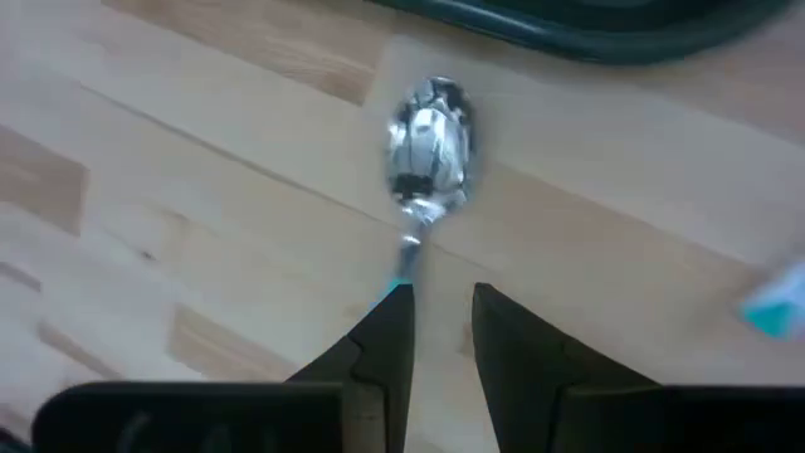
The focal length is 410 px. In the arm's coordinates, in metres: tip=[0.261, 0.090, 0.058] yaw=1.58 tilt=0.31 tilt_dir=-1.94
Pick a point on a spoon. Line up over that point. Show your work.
Spoon: at (428, 140)
Going straight down, the gripper lands at: (476, 230)
Error right in the picture ≈ -0.020 m
Error up in the picture ≈ 0.038 m
Picture right, in the arm's axes = (cos(yaw), sin(yaw)) = (cos(1.58), sin(1.58)) = (-0.009, 1.000)
Picture up, in the arm's axes = (-sin(yaw), cos(yaw)) = (-1.000, -0.009)
Move = error right × picture right + error up × picture up = -0.020 × (-0.009, 1.000) + 0.038 × (-1.000, -0.009) = (-0.038, -0.020) m
Goal = tip + move = (0.261, 0.090) + (-0.038, -0.020) = (0.223, 0.070) m
Distance to move = √((-0.038)² + (-0.020)²) = 0.043 m
Lined up to begin with (within 0.02 m)? 0.043 ≥ 0.02, so no
